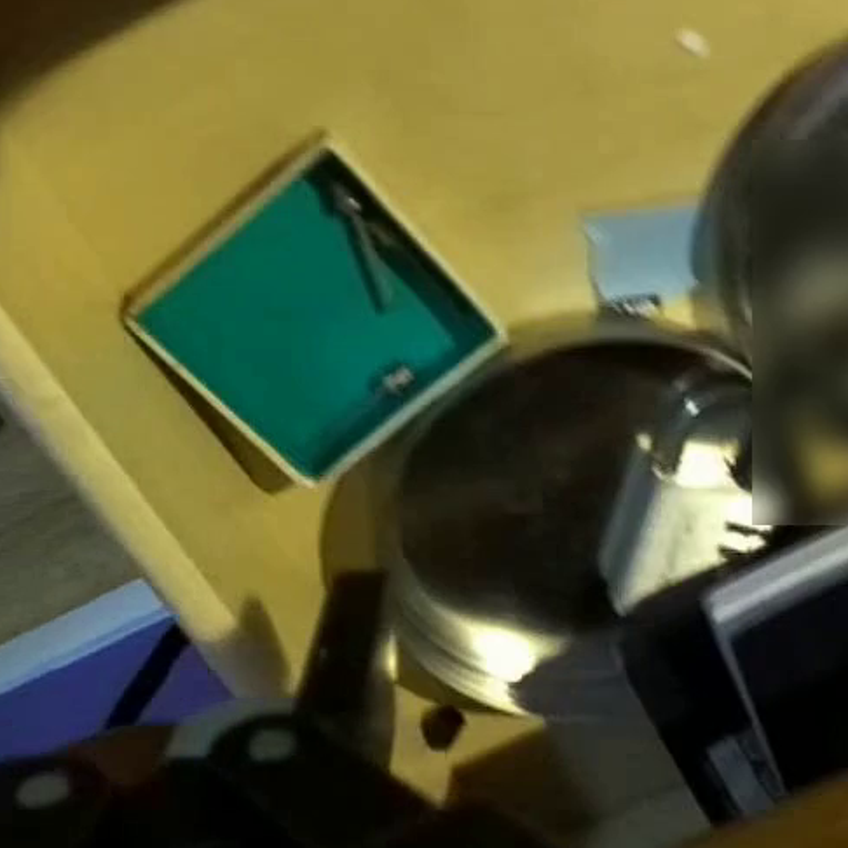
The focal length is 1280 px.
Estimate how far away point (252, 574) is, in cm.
34.5
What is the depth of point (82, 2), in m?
0.203
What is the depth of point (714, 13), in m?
0.320
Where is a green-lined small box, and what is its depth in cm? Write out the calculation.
Location: (304, 318)
Opposite edges: (222, 220), (398, 425)
Apparent span = sqrt((398 - 222)^2 + (425 - 220)^2) = 270 px
Physical span ≈ 7.6 cm
Distance from the camera = focal length * physical span / apparent span = 1280 * 7.6 / 270 = 36.0 cm
